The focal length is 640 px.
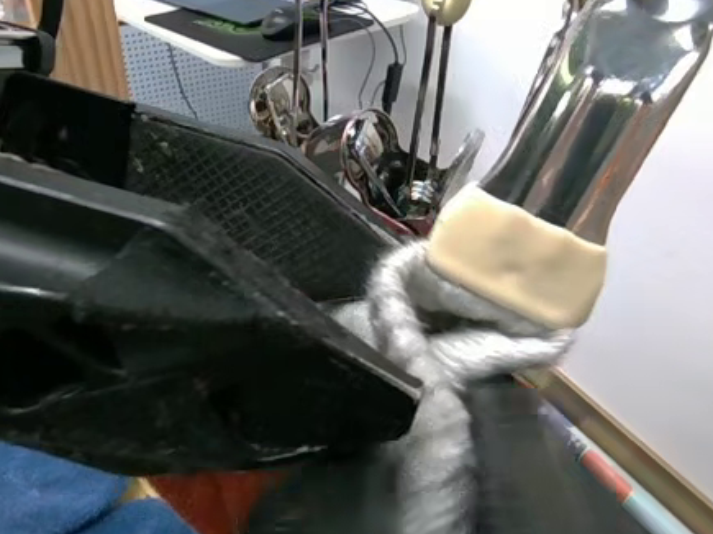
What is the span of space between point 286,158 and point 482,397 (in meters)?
0.049

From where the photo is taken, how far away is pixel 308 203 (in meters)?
0.102

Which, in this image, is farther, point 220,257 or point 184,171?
point 184,171

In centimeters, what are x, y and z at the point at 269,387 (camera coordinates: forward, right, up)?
(6.6, -0.9, -1.3)

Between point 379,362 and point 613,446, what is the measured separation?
1.079 meters

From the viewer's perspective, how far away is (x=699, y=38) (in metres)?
0.074

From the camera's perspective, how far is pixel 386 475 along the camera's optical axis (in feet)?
0.223

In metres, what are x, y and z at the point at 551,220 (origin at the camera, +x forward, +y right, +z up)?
(0.077, 0.023, 0.005)

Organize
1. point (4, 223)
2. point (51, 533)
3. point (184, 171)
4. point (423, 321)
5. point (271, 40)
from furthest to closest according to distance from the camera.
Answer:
1. point (271, 40)
2. point (51, 533)
3. point (184, 171)
4. point (423, 321)
5. point (4, 223)

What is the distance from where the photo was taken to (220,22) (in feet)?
3.302

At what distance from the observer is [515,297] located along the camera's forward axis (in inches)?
3.06

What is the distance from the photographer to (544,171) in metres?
0.076

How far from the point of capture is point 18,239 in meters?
0.061

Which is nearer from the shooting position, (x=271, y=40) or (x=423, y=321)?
(x=423, y=321)

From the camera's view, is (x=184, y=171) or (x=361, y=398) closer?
(x=361, y=398)

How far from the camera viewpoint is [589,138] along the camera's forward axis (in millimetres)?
75

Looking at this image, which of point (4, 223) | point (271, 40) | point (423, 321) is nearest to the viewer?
point (4, 223)

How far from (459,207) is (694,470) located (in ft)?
3.400

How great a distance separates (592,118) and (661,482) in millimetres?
1063

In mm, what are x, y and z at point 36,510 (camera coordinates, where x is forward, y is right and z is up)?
(299, -154, -117)

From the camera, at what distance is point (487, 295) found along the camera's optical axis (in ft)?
0.256
